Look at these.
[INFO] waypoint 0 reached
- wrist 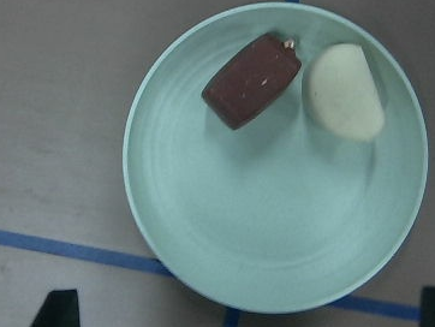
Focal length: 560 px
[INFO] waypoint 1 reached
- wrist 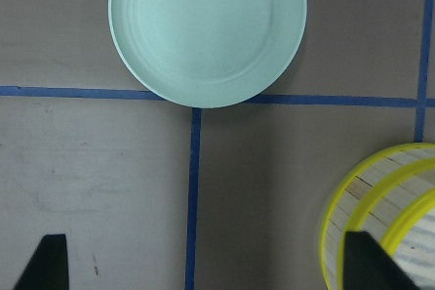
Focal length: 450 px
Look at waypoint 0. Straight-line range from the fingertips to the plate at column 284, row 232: 23.1 cm.
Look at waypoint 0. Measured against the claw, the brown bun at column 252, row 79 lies right.
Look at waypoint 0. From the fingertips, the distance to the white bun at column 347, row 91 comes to 21.4 cm.
